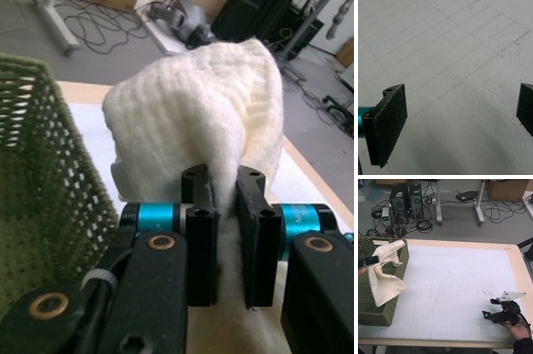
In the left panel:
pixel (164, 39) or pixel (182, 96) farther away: pixel (164, 39)
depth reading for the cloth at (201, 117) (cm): 11.3
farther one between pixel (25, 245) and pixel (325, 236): pixel (25, 245)
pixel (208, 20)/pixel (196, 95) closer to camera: pixel (196, 95)
